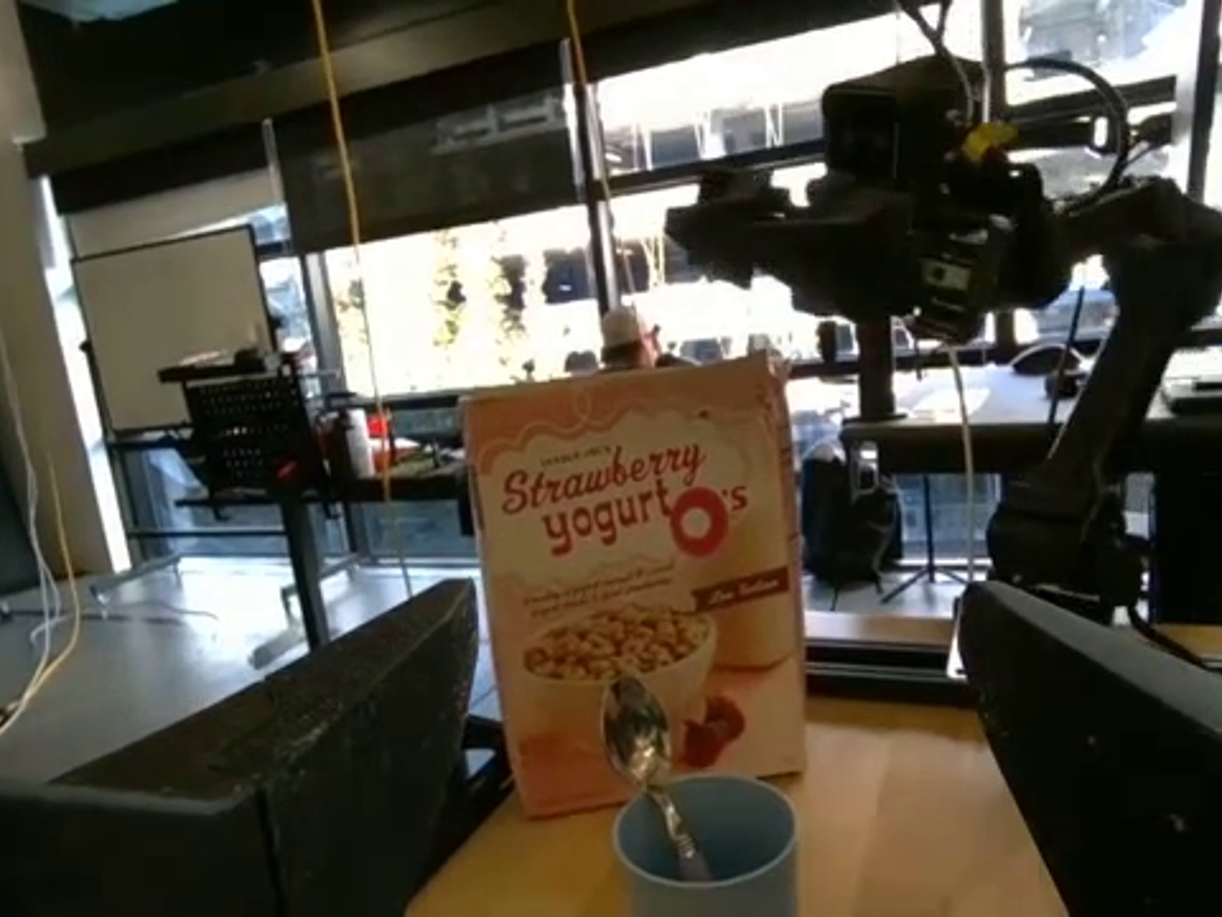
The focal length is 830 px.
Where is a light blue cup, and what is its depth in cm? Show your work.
Position in the image: (737, 811)
Opposite edges: (614, 845), (795, 845)
Apparent size = 795 − 614 = 181 px
True size ≈ 7.7 cm
Distance = focal length × true size ÷ apparent size = 830 × 7.7 ÷ 181 = 35.3 cm
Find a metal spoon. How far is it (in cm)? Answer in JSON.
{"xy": [635, 714], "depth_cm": 37.1}
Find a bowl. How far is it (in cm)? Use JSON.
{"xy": [561, 699], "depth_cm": 52.5}
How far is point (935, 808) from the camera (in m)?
0.499
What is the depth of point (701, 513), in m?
0.522
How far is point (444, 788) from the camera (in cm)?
9.5
